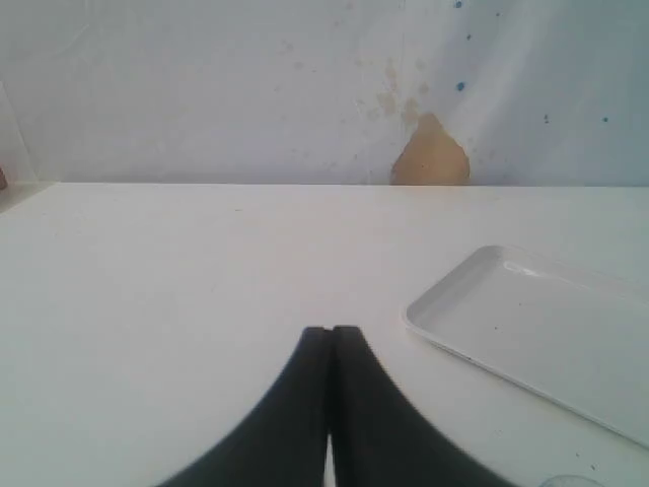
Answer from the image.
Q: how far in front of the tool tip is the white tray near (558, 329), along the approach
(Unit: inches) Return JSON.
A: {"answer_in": 10.3}
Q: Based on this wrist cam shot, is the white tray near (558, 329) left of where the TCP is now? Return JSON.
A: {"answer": false}
